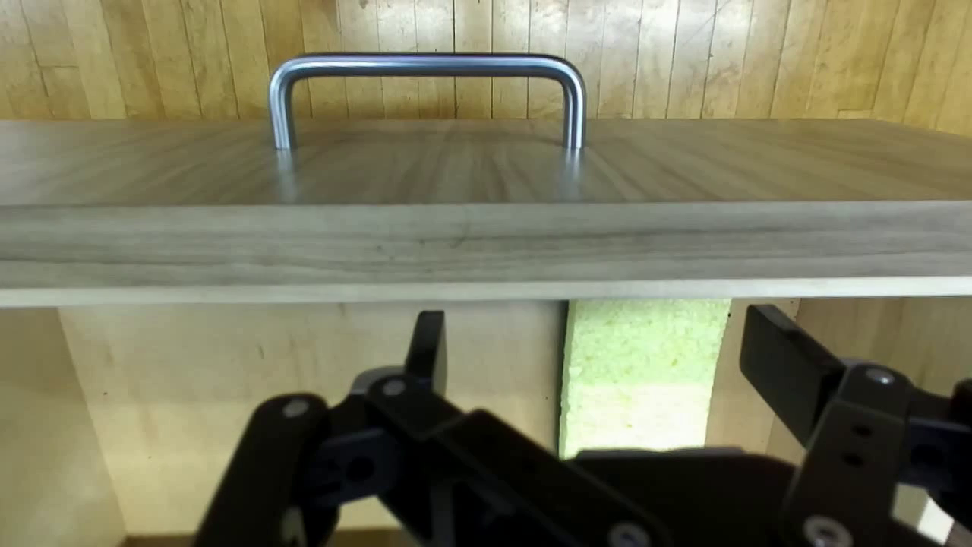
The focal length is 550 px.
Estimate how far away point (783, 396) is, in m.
0.14
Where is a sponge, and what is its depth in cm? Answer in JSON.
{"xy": [642, 379], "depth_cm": 25.0}
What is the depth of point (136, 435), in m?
0.27
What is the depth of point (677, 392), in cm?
25.2
